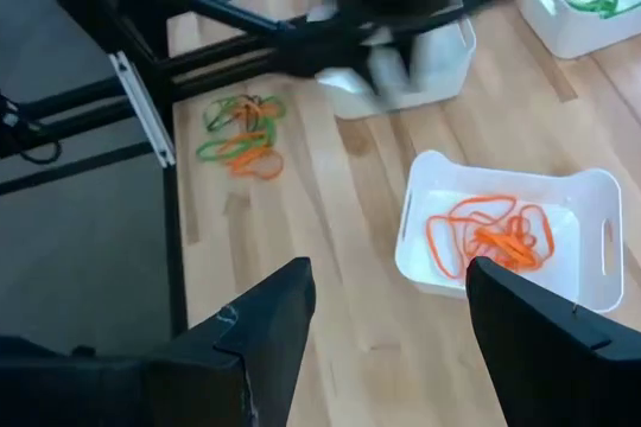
Q: how far left or right do the fingers have to go to be in line with the white basket at pixel x=577, y=197
A: 222 mm to the right
Q: What's the distance from my viewpoint to the white basket at pixel x=577, y=197?
A: 411 mm
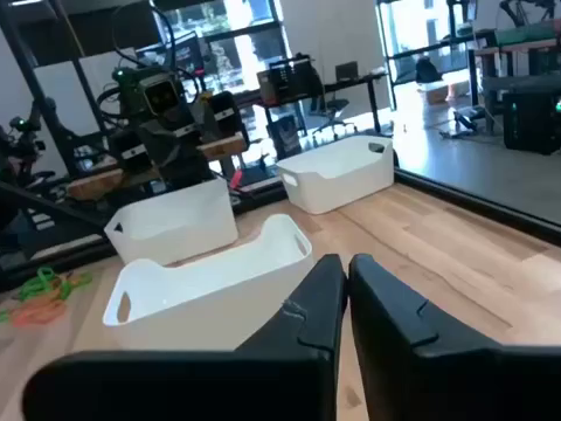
Q: how far left or right do the fingers have to go to be in line with the white basket at pixel x=203, y=303
A: 108 mm to the left
Q: What's the distance from my viewpoint to the white basket at pixel x=203, y=303?
A: 330 mm
